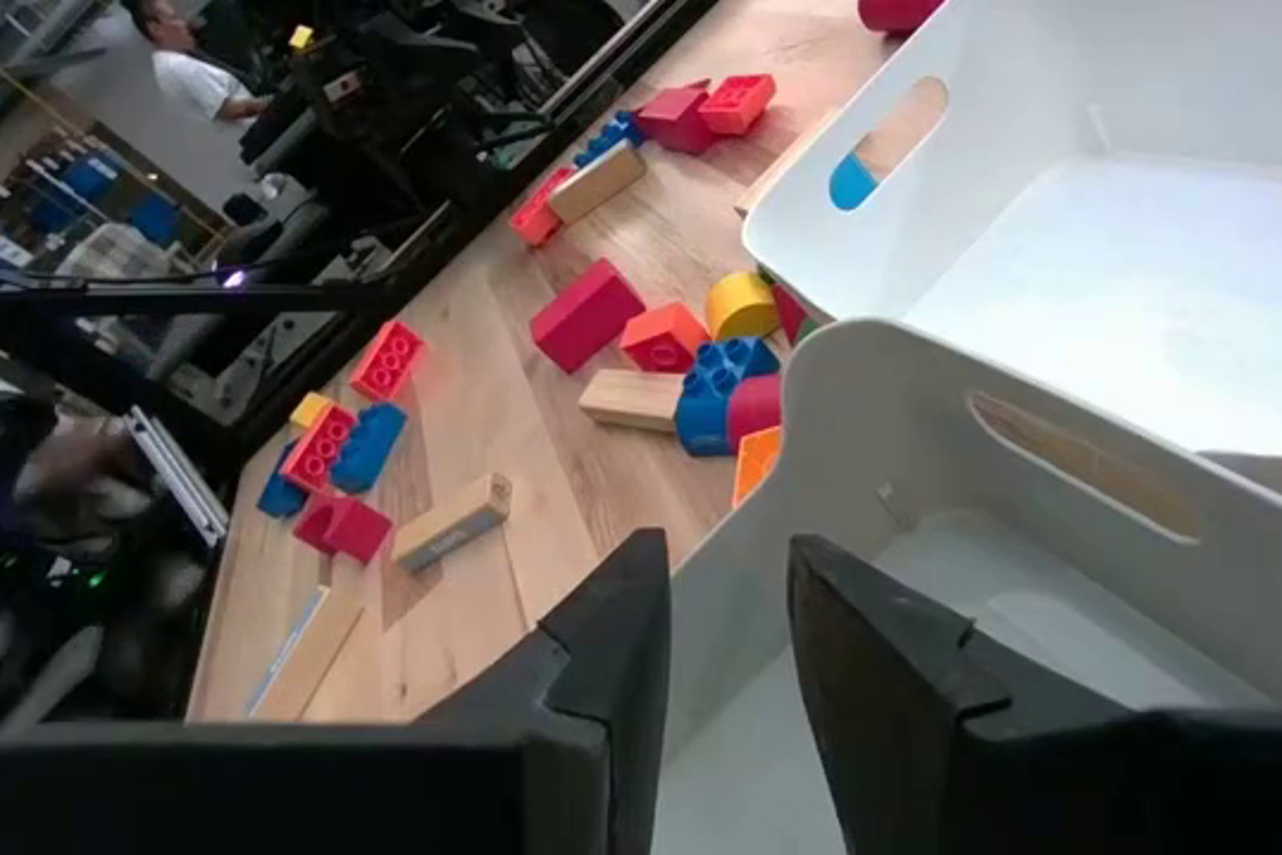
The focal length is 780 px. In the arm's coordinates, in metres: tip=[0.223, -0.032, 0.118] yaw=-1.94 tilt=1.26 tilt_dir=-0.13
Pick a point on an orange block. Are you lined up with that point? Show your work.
Orange block: at (663, 339)
Spot straight below the gripper: (1023, 825)
Offset right in the picture ≈ -0.083 m
Offset up in the picture ≈ 0.228 m
Picture right, in the arm's axes = (cos(yaw), sin(yaw)) = (cos(-1.94), sin(-1.94)) = (-0.361, -0.933)
Picture up, in the arm's axes = (-sin(yaw), cos(yaw)) = (0.933, -0.361)
Move = offset right × picture right + offset up × picture up = -0.083 × (-0.361, -0.933) + 0.228 × (0.933, -0.361) = (0.243, -0.005) m
New position = tip + move = (0.223, -0.032) + (0.243, -0.005) = (0.466, -0.037) m
Length of the move = √(0.243² + (-0.005)²) = 0.243 m
Lined up (within 0.02 m)? 0.243 ≥ 0.02, so no
